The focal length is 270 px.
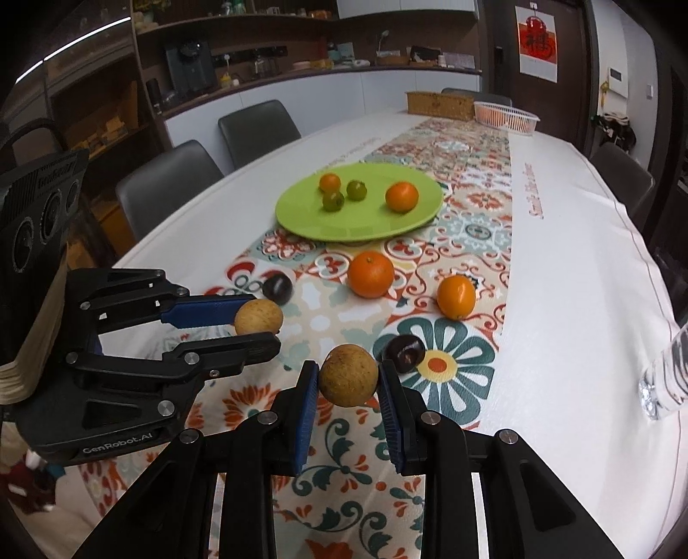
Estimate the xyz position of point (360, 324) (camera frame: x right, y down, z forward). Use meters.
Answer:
(0.010, 0.023, 0.211)

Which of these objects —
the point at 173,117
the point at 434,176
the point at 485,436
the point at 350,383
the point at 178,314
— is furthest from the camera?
the point at 173,117

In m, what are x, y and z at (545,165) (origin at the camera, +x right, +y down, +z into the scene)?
(0.462, -0.307, 0.437)

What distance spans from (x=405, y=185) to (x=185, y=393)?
11.57 inches

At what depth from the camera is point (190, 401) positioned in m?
0.087

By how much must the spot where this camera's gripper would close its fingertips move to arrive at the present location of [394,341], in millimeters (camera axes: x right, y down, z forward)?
(30, -6, 44)

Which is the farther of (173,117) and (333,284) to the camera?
(173,117)

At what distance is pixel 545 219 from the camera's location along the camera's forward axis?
0.947 ft

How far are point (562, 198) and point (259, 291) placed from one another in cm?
50.1

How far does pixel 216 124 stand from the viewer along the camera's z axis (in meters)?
0.844

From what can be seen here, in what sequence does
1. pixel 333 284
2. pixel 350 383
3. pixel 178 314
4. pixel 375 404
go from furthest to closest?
pixel 333 284 > pixel 375 404 > pixel 178 314 > pixel 350 383

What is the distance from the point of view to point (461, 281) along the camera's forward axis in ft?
0.631

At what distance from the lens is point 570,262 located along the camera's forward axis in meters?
0.228

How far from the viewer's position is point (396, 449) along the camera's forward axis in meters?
0.071

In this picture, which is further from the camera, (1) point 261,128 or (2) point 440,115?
(1) point 261,128

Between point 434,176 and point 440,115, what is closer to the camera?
point 434,176

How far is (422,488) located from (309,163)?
56.3 centimetres

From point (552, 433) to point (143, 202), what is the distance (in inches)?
41.30

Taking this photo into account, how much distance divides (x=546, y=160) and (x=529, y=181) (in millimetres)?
240

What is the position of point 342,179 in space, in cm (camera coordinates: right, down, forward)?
(-0.9, -18.1, 38.6)

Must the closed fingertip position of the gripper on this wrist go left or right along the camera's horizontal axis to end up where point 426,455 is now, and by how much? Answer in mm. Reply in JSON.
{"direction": "right", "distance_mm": 22}

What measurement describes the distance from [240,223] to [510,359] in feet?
1.219

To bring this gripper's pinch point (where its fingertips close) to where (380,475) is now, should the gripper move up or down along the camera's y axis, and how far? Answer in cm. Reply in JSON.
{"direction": "down", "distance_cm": 7.1}

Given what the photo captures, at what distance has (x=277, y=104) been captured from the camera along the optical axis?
99.0 centimetres

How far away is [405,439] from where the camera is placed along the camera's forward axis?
0.070m

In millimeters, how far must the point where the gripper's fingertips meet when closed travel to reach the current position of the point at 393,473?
75

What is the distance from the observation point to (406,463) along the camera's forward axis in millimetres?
64
